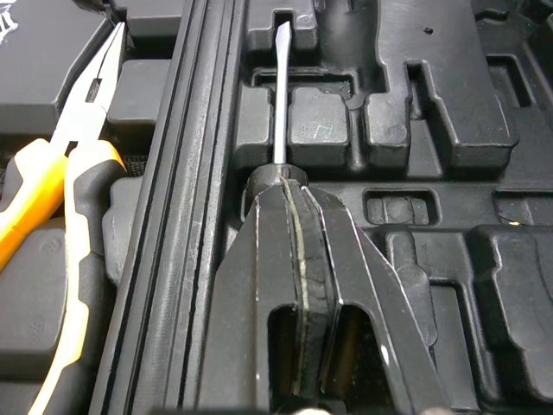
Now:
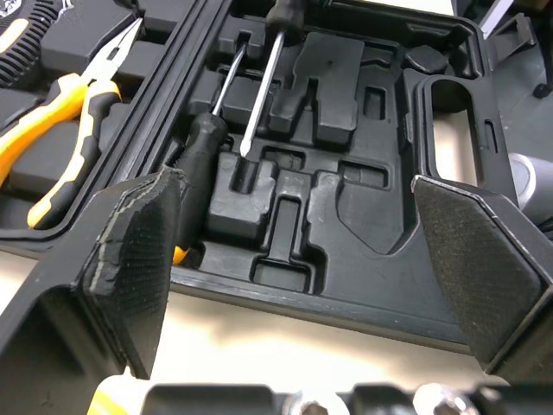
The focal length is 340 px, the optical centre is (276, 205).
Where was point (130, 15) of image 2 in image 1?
[105, 22]
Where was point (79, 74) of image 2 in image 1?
[48, 139]
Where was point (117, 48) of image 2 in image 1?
[99, 80]
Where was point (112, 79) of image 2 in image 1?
[102, 134]
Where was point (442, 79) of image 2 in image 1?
out of view
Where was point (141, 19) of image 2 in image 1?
[123, 24]
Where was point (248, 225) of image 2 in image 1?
hidden
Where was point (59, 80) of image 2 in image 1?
[16, 159]
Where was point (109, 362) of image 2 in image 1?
on the gripper
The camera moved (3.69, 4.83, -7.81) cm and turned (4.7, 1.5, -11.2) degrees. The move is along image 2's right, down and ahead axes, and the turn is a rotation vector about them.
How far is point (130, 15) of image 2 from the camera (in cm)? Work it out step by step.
Same point in image 1: (105, 22)
Lens distortion: small
Without the rotation = (105, 22) rotated by (-4.7, -1.5, 11.2) degrees = (137, 25)
Parallax in y = 25 - 15 = 10 px
Pixels from centre = 25 - 205 = -180 px
Depth = (focal length * move down - pixels from centre * move ahead) / parallax = (340 * 4.83 - (-180) * (-7.81)) / 10 = (1642.2 - 1405.8) / 10 = 236.4 / 10 = 23.6 cm
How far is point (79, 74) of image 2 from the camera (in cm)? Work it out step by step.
Same point in image 1: (48, 139)
Lens distortion: small
Without the rotation = (48, 139) rotated by (-4.7, -1.5, 11.2) degrees = (54, 123)
Parallax in y = 123 - 74 = 49 px
Pixels from centre = 123 - 205 = -82 px
Depth = (focal length * move down - pixels from centre * move ahead) / parallax = (340 * 4.83 - (-82) * (-7.81)) / 49 = (1642.2 - 640.42) / 49 = 1001.78 / 49 = 20.4 cm
